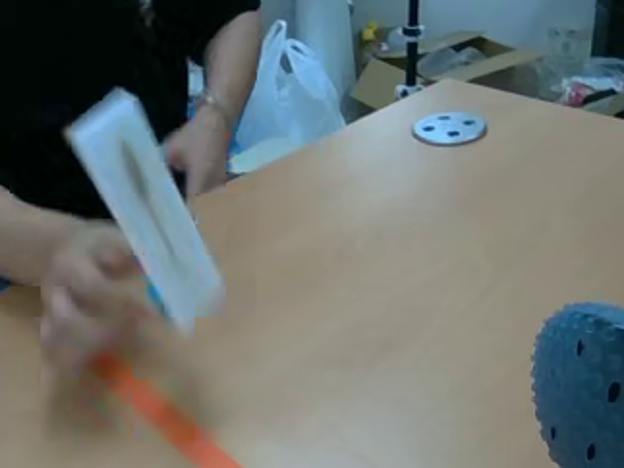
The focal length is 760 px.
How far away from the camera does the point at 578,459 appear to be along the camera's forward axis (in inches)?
4.22

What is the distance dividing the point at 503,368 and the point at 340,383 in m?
0.109

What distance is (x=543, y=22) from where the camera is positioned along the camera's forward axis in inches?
103.52

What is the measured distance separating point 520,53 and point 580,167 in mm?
1620

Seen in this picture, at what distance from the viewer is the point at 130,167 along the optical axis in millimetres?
422

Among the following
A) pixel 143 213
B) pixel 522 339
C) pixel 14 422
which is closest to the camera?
pixel 143 213

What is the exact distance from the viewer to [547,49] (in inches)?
104.07

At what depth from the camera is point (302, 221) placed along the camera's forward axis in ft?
2.351

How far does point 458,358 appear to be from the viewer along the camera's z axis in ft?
1.769

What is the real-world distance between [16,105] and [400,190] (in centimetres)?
41.2

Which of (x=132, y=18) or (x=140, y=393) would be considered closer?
(x=140, y=393)

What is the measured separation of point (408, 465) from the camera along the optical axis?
1.501 feet

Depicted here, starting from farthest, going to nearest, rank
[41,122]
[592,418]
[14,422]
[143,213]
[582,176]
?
[41,122]
[582,176]
[14,422]
[143,213]
[592,418]

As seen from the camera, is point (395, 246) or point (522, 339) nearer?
point (522, 339)

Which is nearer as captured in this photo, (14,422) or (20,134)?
(14,422)

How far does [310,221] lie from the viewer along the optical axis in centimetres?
71.5

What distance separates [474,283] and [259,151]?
5.532 ft

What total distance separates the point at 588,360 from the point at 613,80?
2.187 metres

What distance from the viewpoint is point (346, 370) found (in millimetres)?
534

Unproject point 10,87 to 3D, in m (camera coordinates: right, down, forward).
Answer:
(-0.318, -0.155, 0.781)

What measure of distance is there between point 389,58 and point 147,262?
217.1cm

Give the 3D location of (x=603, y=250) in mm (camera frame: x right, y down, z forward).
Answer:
(230, 15, 644)

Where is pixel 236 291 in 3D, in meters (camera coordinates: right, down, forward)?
(-0.063, 0.047, 0.624)
